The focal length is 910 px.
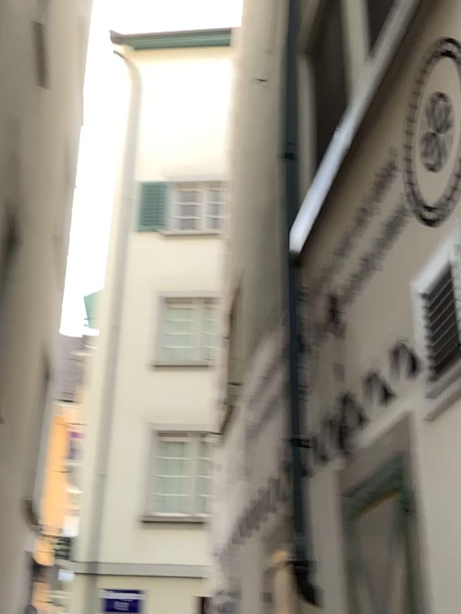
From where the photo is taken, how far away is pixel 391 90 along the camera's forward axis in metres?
3.81

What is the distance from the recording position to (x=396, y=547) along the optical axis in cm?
367

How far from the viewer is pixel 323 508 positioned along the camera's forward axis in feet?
15.9

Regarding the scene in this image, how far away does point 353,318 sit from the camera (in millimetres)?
4433

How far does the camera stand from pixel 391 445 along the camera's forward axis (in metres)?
3.76

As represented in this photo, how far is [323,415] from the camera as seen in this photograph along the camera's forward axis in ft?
16.4

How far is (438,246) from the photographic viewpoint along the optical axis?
127 inches
